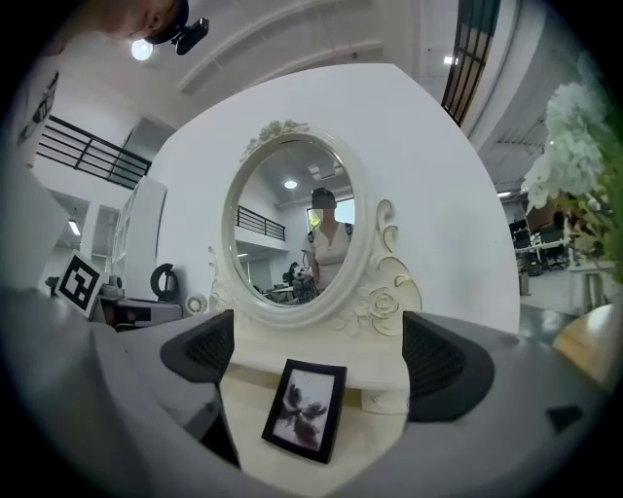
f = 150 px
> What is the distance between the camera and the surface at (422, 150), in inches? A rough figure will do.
Depth: 13 in.
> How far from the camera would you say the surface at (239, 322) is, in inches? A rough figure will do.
That's 16 in.
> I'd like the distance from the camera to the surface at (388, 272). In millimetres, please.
I'd estimate 295 mm.
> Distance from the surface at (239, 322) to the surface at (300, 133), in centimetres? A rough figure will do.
They're about 66 cm apart.
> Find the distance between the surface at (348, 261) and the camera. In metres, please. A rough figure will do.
I'd estimate 0.32 m.
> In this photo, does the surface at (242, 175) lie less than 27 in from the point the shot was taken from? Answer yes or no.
Yes
